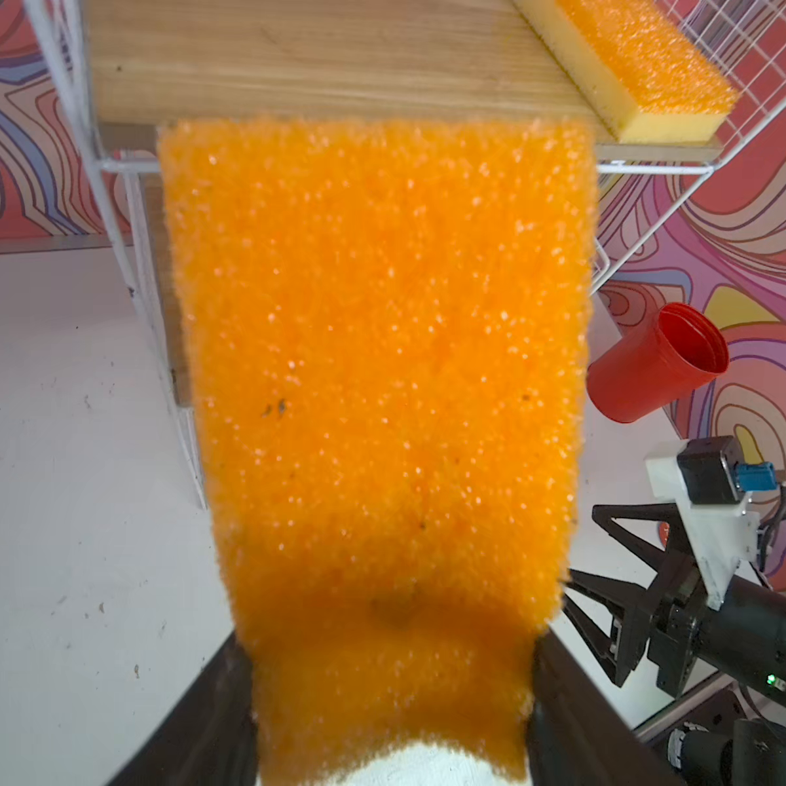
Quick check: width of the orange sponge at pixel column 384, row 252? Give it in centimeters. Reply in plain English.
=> Something like 6.1 centimeters.
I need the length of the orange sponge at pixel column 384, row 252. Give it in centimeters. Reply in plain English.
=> Around 9.8 centimeters long.
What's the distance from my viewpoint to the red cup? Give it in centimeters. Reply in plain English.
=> Somewhere near 56.5 centimeters.
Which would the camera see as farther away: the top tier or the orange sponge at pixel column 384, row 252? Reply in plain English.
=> The top tier is farther.
